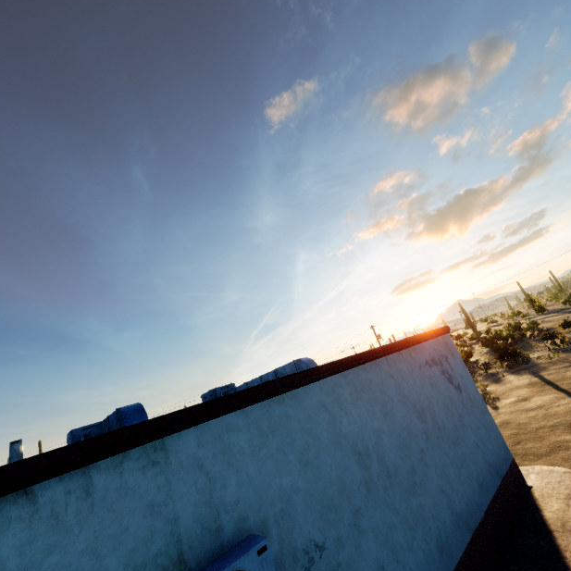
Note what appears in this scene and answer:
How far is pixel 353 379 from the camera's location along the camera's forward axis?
634 centimetres

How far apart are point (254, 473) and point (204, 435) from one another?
0.93 meters

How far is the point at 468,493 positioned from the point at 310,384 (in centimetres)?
503

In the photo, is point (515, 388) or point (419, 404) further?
point (515, 388)

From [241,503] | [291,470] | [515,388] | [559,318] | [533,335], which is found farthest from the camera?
[559,318]

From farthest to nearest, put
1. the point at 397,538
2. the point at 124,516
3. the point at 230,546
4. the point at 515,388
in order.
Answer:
the point at 515,388 → the point at 397,538 → the point at 230,546 → the point at 124,516

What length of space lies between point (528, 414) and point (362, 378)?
44.7ft

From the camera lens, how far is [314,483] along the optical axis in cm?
469

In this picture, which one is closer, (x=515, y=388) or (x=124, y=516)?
(x=124, y=516)

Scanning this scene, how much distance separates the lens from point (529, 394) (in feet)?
57.0

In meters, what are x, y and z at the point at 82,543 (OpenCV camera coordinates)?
(-2.00, 2.58, 2.94)

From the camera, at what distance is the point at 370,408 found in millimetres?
6238

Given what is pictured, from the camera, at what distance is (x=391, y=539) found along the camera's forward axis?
507cm

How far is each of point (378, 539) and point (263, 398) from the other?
3068 millimetres

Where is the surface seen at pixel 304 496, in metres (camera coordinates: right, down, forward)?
(0.30, 3.25, 4.51)

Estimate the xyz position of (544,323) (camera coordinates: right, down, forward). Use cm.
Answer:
(4453, 686, 5059)

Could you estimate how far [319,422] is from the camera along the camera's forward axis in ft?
17.4

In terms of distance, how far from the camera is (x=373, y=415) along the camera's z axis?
620 cm

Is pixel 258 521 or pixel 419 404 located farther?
pixel 419 404

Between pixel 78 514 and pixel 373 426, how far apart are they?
4.98m

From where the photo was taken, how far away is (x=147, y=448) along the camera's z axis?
3.61 meters

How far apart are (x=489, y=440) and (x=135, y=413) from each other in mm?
9476

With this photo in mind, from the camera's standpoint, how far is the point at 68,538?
9.52 feet
